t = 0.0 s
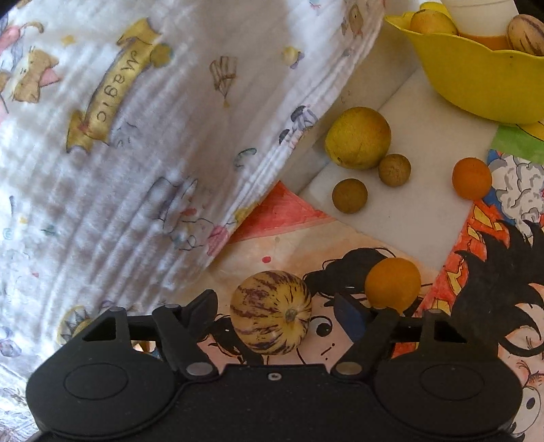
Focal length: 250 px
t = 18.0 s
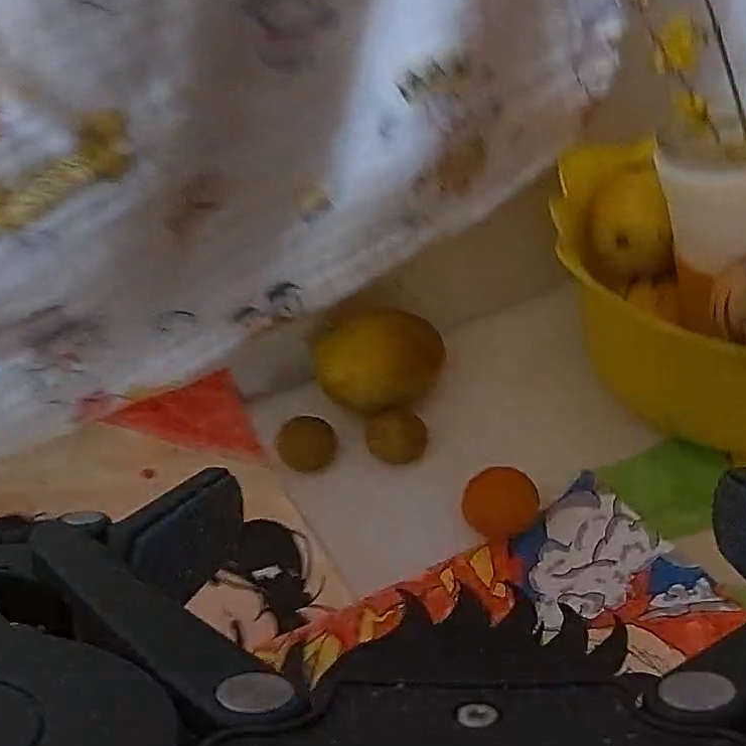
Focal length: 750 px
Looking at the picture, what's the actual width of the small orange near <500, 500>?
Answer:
Looks like 34mm.
